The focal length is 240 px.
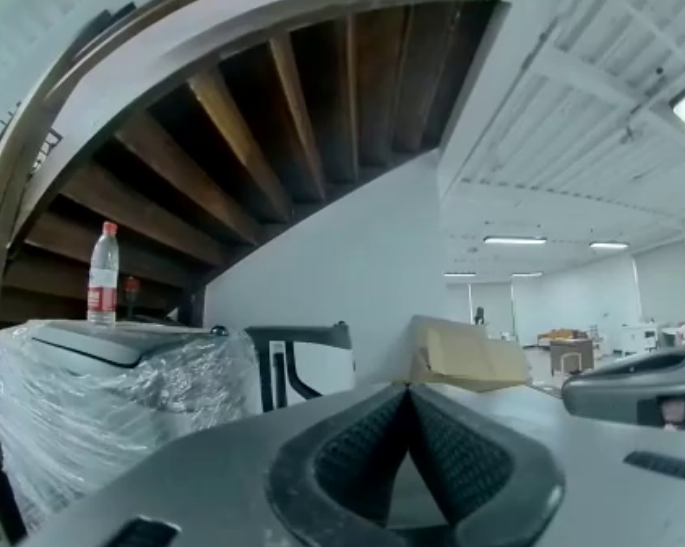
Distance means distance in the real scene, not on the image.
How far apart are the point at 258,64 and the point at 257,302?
1354mm

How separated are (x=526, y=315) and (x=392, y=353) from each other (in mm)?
4419

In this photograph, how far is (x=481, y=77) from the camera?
0.947 m

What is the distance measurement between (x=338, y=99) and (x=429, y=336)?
3.817 ft

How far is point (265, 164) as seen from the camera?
3.912 ft

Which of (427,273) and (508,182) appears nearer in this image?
(427,273)

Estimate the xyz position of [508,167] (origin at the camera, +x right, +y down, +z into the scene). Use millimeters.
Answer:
(1690, -1126, 2040)

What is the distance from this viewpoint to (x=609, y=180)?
5.810ft

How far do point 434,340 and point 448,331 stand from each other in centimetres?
13.5

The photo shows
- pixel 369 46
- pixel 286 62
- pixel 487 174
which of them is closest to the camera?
pixel 286 62

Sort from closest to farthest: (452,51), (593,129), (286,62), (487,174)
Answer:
(286,62)
(452,51)
(593,129)
(487,174)

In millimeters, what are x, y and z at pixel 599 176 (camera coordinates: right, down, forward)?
(2941, -1174, 1754)

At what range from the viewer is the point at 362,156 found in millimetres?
1607

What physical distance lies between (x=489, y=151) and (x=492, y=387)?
207.3 cm

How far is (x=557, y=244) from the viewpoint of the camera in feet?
11.452

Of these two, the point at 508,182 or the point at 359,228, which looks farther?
the point at 508,182

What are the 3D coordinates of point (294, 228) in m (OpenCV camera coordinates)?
(-0.336, -0.312, 1.713)

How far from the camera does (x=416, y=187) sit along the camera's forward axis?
5.669ft

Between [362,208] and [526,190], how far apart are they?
2.178 meters

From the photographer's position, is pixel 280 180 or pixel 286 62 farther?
pixel 280 180

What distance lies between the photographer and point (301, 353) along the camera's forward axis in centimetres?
108.9

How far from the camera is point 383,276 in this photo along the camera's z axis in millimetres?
1646

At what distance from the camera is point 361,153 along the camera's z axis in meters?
1.569
